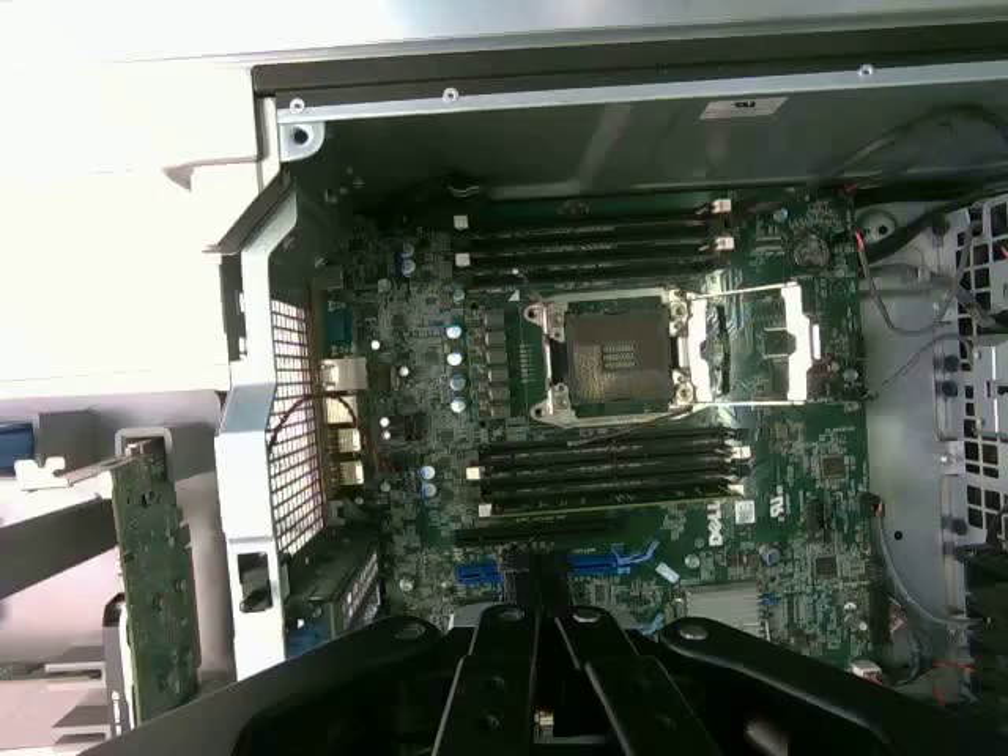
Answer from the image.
(1) How wide do my fingers need to spread to hold the processor chip at x=618, y=350?
Solution: I'd estimate 5.9 centimeters.
(2) What's the camera's distance to the processor chip at x=618, y=350?
Solution: 35.0 centimeters, roughly.
